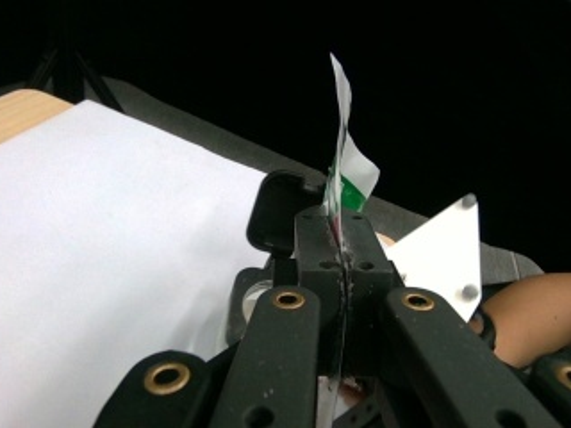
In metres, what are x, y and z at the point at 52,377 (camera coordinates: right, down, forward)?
(-0.172, 0.121, 0.287)

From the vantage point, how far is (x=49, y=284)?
13.35 inches

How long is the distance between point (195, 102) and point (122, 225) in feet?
4.361

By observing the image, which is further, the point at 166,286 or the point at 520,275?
the point at 520,275

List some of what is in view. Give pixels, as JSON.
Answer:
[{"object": "pouch", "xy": [345, 150]}]

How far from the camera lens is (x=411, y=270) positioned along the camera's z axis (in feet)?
0.579

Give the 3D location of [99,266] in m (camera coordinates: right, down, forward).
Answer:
(-0.176, 0.050, 0.367)

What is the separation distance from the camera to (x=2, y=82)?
1358 millimetres

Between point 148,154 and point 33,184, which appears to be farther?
point 148,154

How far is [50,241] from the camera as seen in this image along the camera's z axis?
37.1 cm

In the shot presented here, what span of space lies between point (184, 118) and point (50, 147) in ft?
5.061

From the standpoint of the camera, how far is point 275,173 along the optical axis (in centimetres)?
28.6

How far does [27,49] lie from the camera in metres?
1.337

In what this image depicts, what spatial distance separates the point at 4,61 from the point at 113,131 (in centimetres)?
114.5

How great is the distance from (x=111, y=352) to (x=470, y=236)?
0.281 meters

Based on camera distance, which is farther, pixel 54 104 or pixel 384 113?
pixel 384 113

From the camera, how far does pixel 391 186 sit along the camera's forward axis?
5.149 feet

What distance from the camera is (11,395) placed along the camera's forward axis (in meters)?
0.271
